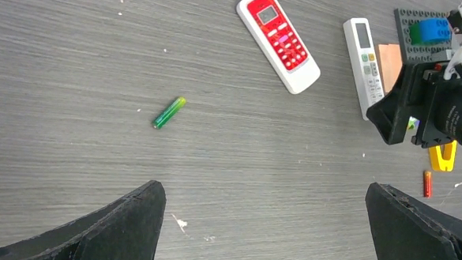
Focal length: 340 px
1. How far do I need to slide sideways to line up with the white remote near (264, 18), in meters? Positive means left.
+0.012
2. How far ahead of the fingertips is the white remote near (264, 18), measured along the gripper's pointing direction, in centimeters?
30.9
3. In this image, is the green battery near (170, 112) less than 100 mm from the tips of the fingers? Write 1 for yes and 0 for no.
0
